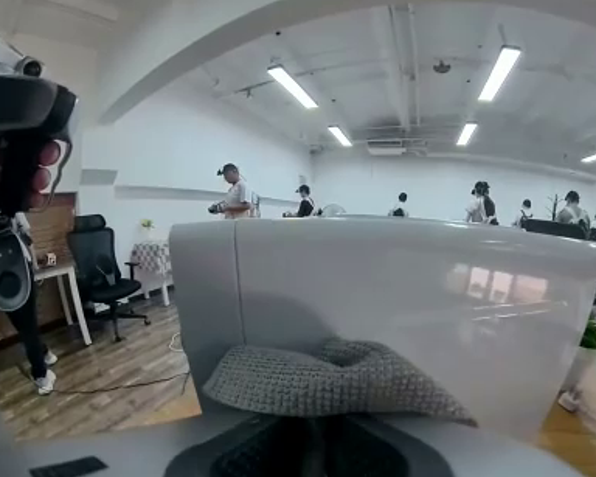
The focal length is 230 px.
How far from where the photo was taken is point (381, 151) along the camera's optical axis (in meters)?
5.471

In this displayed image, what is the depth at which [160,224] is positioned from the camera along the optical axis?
3.037 m

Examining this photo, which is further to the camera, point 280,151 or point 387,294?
point 280,151

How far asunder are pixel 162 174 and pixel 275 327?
3525 mm

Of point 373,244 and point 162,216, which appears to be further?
point 162,216

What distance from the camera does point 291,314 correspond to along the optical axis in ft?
0.312

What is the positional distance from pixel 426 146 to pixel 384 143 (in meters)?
1.002

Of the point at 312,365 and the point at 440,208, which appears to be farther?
the point at 440,208

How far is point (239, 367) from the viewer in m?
0.088

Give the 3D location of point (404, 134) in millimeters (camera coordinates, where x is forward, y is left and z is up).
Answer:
(5152, -2461, 2551)

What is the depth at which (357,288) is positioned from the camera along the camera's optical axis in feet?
0.314

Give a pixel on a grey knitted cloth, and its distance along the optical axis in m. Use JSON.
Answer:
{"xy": [339, 376], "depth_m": 0.078}

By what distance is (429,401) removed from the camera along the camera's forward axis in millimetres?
67

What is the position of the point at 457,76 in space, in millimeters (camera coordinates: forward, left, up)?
(3071, -2506, 2783)

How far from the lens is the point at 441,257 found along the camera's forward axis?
3.78 inches

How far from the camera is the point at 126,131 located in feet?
8.018

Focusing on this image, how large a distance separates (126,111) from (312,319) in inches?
113.87

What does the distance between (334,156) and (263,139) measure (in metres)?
2.071
